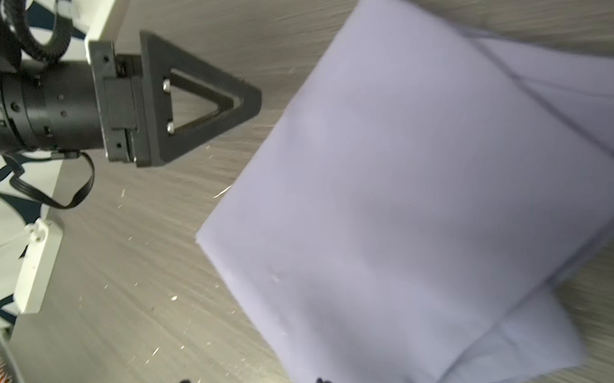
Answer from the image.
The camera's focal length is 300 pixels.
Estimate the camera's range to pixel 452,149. Approximately 0.206 metres
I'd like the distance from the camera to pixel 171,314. Approximately 0.298 metres
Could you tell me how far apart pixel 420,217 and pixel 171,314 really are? Approximately 0.258 metres
